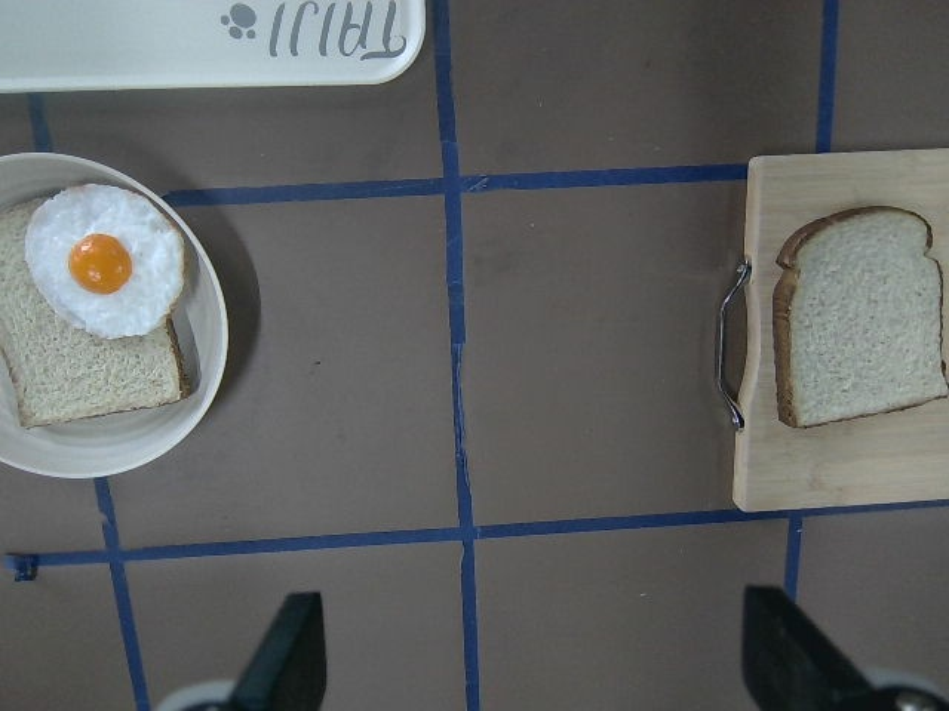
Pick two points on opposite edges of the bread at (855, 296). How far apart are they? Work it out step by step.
True size ≈ 13.3 cm
Edge pixels: (850, 210), (864, 414)
Apparent size = √((864 − 850)² + (414 − 210)²) = 204 px
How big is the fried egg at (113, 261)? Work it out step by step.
True size ≈ 9.1 cm
Edge pixels: (27, 261), (183, 261)
Apparent size = 183 − 27 = 156 px
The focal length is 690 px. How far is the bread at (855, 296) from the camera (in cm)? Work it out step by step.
Depth = focal length × true size / apparent size = 690 × 13.3 / 204 = 45.0 cm
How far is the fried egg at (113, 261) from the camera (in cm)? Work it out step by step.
Depth = focal length × true size / apparent size = 690 × 9.1 / 156 = 40.2 cm
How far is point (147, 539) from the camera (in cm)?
47.3
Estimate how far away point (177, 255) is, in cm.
40.7
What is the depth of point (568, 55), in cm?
41.6
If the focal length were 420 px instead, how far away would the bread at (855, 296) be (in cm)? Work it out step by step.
Depth = focal length × true size / apparent size = 420 × 13.3 / 204 = 27.4 cm
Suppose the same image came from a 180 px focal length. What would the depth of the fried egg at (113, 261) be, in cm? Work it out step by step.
Depth = focal length × true size / apparent size = 180 × 9.1 / 156 = 10.5 cm
